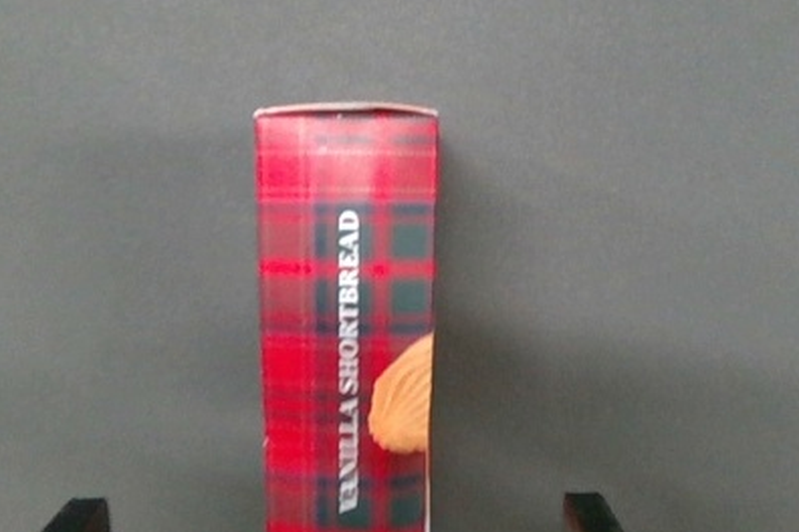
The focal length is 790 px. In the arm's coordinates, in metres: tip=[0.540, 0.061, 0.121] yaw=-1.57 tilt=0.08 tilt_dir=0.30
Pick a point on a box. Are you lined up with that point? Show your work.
Box: at (350, 168)
Spot straight below the gripper: (337, 472)
Offset right in the image ≈ 0.004 m
Offset up in the image ≈ 0.069 m
Image right, in the arm's axes = (cos(yaw), sin(yaw)) = (cos(-1.57), sin(-1.57)) = (0.001, -1.000)
Image up, in the arm's axes = (-sin(yaw), cos(yaw)) = (1.000, 0.001)
Move = offset right × image right + offset up × image up = 0.004 × (0.001, -1.000) + 0.069 × (1.000, 0.001) = (0.069, -0.004) m
Goal = tip + move = (0.540, 0.061) + (0.069, -0.004) = (0.609, 0.057) m
Length of the move = √(0.069² + (-0.004)²) = 0.069 m
Lined up (within 0.02 m)? 0.069 ≥ 0.02, so no
